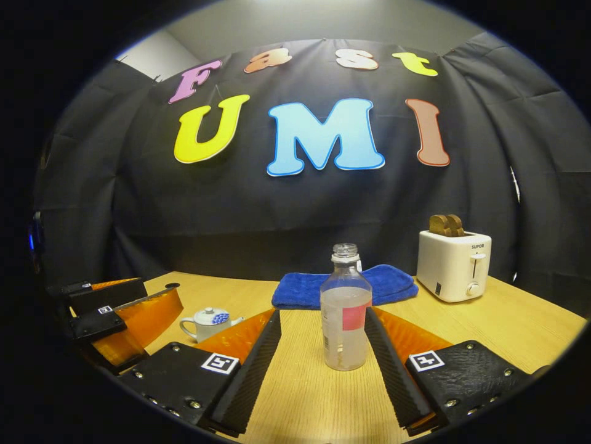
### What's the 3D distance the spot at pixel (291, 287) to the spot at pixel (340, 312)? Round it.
approx 12 inches

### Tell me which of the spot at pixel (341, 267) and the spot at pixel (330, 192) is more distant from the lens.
The spot at pixel (330, 192) is the farther one.

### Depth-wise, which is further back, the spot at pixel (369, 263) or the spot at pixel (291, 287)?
The spot at pixel (369, 263) is the farther one.

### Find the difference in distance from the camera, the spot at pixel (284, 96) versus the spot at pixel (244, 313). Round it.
Around 7 inches, I think.

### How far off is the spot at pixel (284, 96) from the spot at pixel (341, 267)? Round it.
It comes to 27 inches.

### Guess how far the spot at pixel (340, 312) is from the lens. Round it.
Approximately 7 inches.

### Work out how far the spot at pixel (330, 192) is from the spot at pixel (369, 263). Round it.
~11 inches

